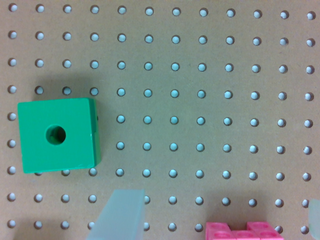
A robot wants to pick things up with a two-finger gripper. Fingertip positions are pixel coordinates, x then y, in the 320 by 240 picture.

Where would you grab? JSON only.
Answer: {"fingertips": [[18, 137], [110, 129]]}

